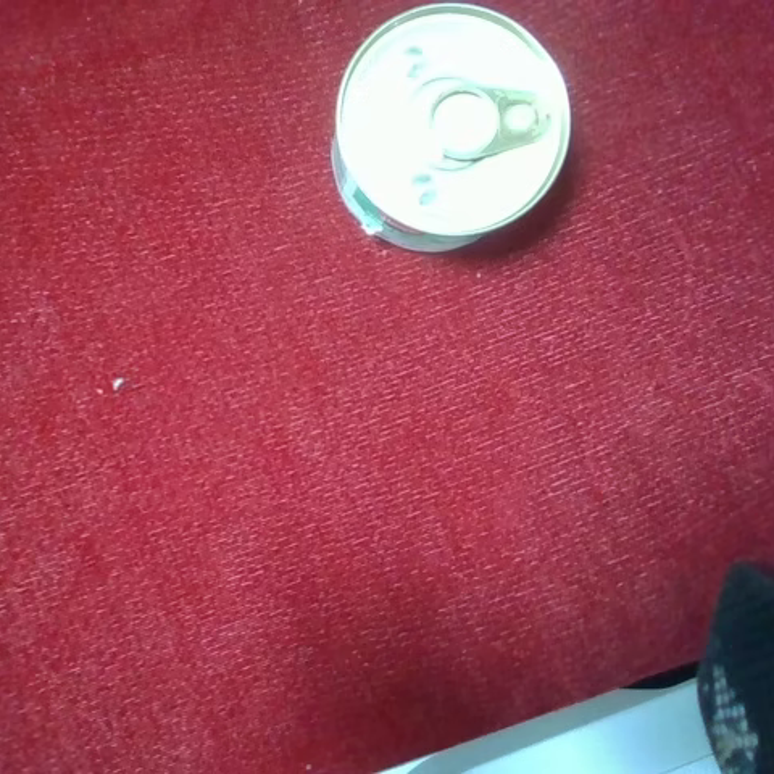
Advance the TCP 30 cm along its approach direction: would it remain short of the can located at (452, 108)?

nope

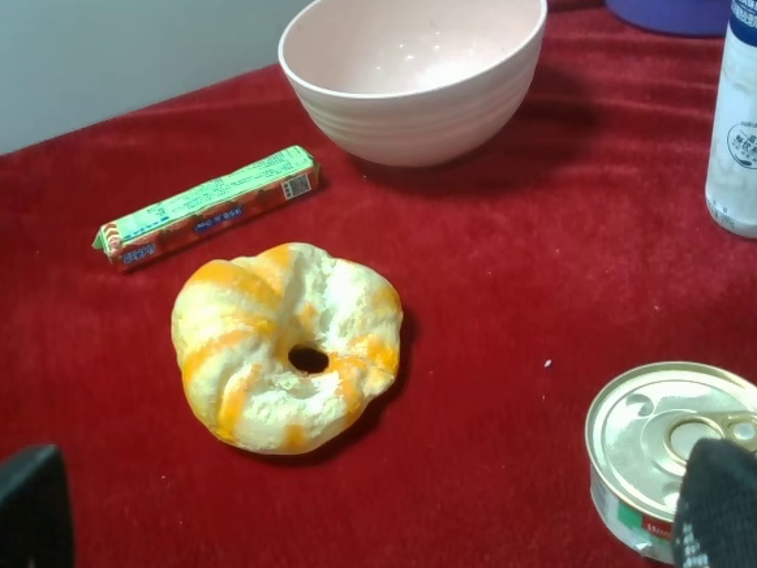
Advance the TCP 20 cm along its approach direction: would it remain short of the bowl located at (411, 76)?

yep

